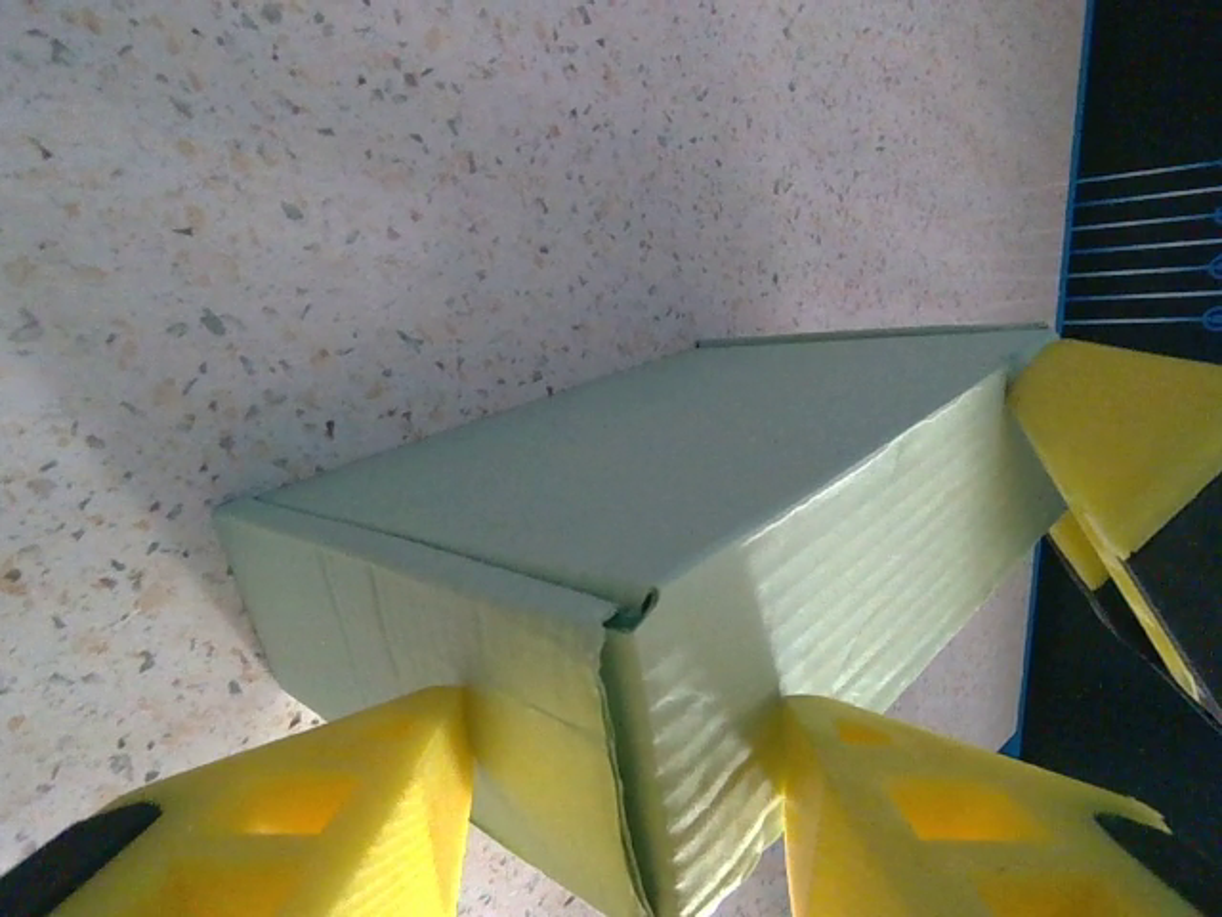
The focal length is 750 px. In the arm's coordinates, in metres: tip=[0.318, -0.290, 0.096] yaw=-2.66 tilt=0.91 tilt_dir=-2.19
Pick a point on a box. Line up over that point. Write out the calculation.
Box: at (631, 459)
Spot straight below the gripper: (621, 730)
Gap right in the picture ~ 0.026 m
Gap up in the picture ~ 0.030 m
Picture right, in the arm's axes = (cos(yaw), sin(yaw)) = (cos(-2.66), sin(-2.66)) = (-0.886, -0.463)
Picture up, in the arm's axes = (-sin(yaw), cos(yaw)) = (0.463, -0.886)
Move = gap right * picture right + gap up * picture up = 0.026 * (-0.886, -0.463) + 0.030 * (0.463, -0.886) = (-0.009, -0.039) m
Target = tip + move = (0.318, -0.290) + (-0.009, -0.039) = (0.309, -0.329) m
Distance to move = sqrt((-0.009)**2 + (-0.039)**2) = 0.040 m
Lined up already (within 0.02 m)? 0.040 >= 0.02, so no
